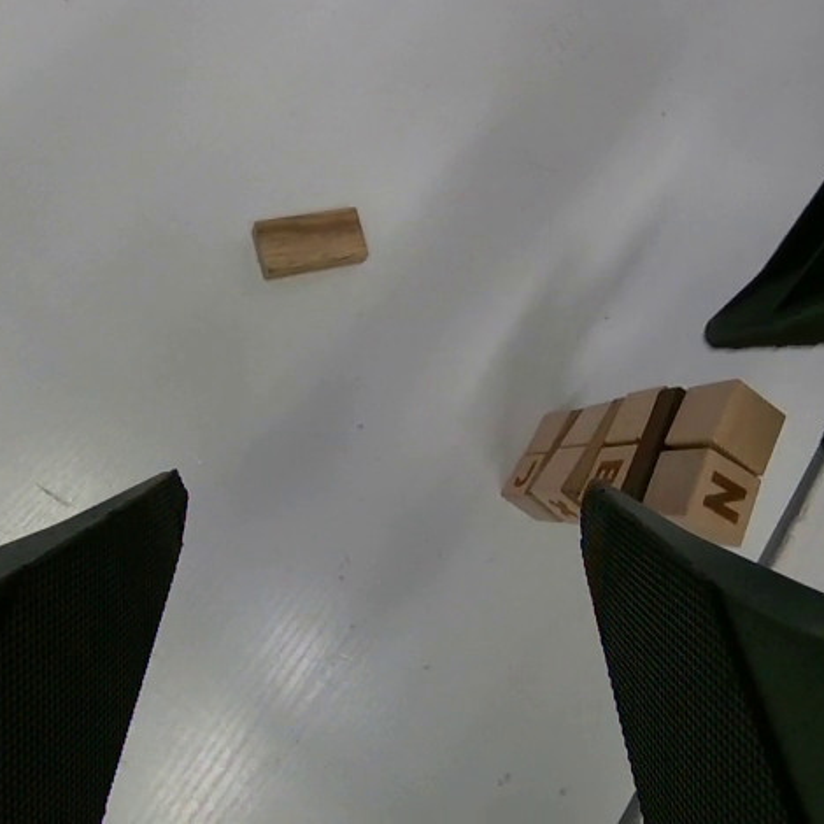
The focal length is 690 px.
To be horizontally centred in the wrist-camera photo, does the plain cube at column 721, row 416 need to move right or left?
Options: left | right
left

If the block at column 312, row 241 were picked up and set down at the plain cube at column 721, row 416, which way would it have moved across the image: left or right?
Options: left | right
right

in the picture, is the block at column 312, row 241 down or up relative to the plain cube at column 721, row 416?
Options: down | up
up

